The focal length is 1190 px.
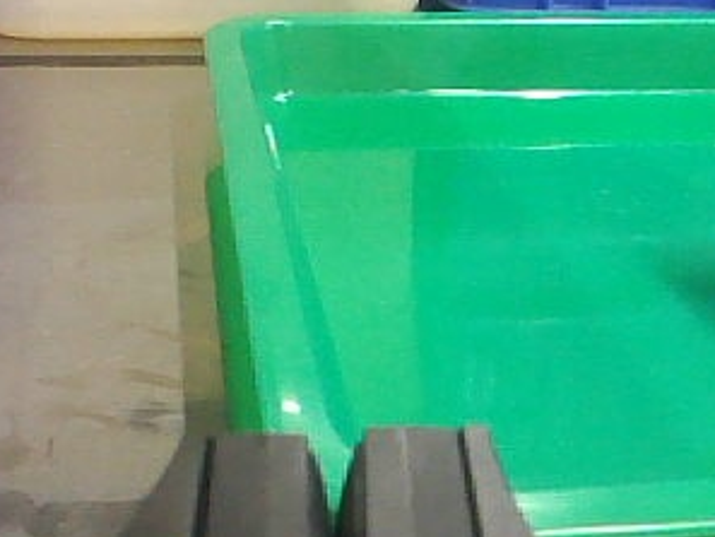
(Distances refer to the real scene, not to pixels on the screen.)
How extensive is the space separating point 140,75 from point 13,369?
232 millimetres

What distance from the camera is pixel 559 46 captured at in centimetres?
49.1

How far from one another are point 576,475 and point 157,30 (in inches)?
13.45

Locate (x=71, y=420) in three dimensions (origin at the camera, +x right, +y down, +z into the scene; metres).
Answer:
(-0.064, 0.034, 0.266)

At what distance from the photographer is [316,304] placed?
1.036ft

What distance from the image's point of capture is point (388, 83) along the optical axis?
481mm

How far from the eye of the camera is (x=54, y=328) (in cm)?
30.3

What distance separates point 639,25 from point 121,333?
0.943 feet

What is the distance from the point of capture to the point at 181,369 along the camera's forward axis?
11.32 inches

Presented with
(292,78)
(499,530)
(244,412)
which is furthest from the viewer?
(292,78)

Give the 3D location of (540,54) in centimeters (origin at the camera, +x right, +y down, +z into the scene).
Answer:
(7.6, -8.9, 49.0)

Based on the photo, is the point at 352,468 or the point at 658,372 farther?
the point at 658,372

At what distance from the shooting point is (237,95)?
0.388 meters

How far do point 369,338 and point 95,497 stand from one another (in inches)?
3.57

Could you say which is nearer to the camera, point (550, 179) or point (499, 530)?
point (499, 530)

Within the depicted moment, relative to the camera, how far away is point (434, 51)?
482 mm

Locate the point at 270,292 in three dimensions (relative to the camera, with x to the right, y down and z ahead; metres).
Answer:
(-0.019, 0.005, 0.265)

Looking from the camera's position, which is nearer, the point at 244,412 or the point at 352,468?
the point at 352,468

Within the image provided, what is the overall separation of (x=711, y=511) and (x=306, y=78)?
1.001 feet

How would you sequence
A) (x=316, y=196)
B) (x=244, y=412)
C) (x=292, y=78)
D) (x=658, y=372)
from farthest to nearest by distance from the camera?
(x=292, y=78), (x=316, y=196), (x=658, y=372), (x=244, y=412)

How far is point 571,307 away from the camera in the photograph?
32.7 cm

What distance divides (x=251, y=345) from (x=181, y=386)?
0.138 feet

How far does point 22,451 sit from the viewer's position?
0.255 metres
